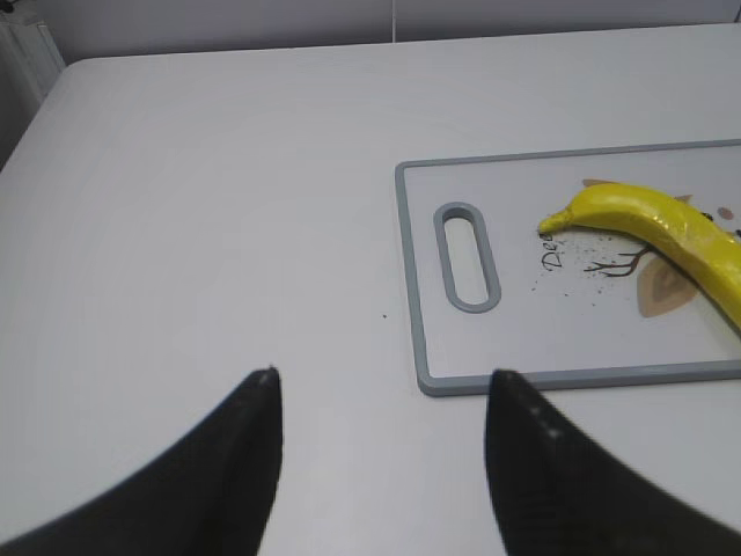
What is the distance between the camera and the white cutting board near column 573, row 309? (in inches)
16.0 inches or so.
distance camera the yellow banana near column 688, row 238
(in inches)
I'd estimate 16.1 inches.
